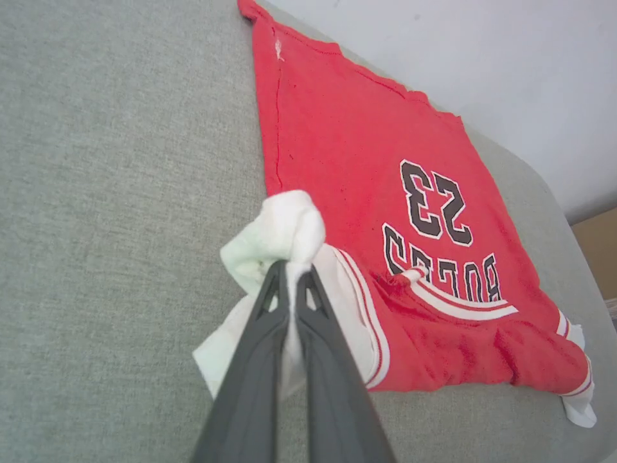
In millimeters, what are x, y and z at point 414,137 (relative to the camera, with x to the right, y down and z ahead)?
(118, -105, 353)

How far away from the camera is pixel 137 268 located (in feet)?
0.52

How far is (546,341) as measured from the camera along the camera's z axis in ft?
0.91

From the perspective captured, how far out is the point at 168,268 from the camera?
0.16 meters

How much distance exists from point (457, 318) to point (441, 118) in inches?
11.45

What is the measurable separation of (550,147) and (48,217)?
38.10 inches

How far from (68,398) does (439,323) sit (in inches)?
8.72

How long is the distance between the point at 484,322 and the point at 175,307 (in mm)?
243

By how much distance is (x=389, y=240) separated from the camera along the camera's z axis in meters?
0.25

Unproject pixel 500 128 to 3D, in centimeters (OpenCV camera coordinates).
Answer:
(43.5, -23.4, 71.2)

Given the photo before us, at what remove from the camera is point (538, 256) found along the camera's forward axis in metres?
0.41

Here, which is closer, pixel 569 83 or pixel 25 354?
pixel 25 354

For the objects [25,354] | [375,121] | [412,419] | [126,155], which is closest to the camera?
[25,354]

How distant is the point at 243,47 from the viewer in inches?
10.48

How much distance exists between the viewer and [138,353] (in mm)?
148

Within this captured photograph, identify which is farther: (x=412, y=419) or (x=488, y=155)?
(x=488, y=155)

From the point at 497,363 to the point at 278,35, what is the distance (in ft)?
1.11

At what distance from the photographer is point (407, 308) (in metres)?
0.22

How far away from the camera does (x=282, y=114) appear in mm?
240

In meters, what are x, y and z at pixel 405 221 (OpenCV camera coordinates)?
(0.082, -0.008, 0.271)

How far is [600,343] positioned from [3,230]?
61.4 cm

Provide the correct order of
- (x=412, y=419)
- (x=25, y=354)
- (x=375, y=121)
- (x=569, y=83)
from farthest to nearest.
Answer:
1. (x=569, y=83)
2. (x=375, y=121)
3. (x=412, y=419)
4. (x=25, y=354)
